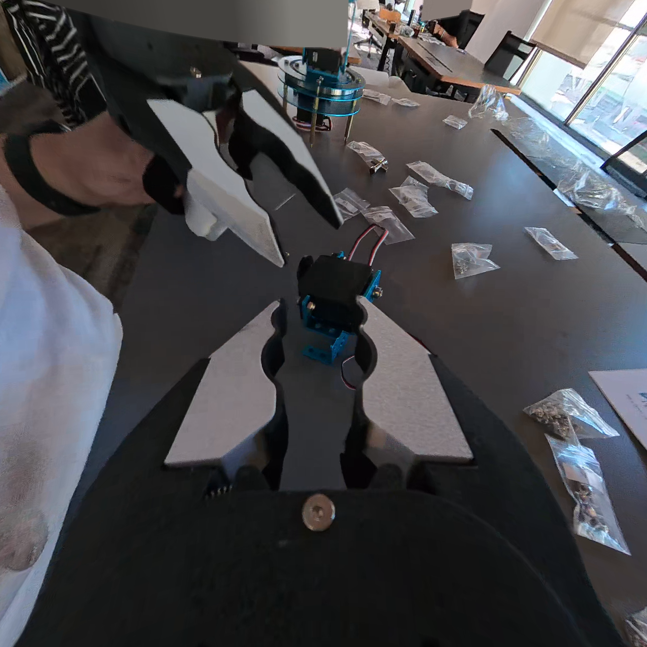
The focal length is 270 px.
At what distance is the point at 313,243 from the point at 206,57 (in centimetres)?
15.4

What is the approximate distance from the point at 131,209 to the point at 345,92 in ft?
6.413

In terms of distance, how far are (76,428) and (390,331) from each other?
162 millimetres

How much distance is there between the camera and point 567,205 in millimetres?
436

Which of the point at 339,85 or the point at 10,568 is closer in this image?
the point at 10,568

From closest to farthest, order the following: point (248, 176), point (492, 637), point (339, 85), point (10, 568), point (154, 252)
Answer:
1. point (492, 637)
2. point (10, 568)
3. point (248, 176)
4. point (154, 252)
5. point (339, 85)

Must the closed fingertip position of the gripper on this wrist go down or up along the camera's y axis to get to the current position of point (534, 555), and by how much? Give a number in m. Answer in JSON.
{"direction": "down", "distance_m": 0.054}

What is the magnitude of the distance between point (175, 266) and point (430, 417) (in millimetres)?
237

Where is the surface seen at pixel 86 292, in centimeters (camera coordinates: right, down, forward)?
(-14.4, -1.9, 16.4)

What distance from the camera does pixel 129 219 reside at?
172.2 cm

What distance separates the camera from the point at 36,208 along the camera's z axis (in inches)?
7.69

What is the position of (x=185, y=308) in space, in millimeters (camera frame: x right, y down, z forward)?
(-107, -11, 212)

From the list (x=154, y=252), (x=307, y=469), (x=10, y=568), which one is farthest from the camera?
(x=154, y=252)

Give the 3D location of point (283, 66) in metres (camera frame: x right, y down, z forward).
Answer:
(-0.052, -0.337, 0.356)

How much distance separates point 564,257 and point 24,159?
20.81 inches

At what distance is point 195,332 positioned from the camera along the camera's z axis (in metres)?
0.201

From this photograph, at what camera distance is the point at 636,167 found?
188.9cm

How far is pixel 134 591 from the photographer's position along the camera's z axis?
0.041m

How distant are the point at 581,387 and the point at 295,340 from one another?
0.248 metres

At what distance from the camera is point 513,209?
401 mm

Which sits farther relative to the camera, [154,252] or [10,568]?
[154,252]

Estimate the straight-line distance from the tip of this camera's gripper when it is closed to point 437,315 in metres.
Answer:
0.148

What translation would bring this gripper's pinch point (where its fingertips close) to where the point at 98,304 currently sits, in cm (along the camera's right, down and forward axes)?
(-14.0, 0.1, 1.8)

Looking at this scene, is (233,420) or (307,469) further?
(307,469)

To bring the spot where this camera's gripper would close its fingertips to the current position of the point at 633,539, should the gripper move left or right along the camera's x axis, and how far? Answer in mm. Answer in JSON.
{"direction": "right", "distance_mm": 196}

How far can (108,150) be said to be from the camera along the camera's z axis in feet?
0.571

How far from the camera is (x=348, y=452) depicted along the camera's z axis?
0.172 m
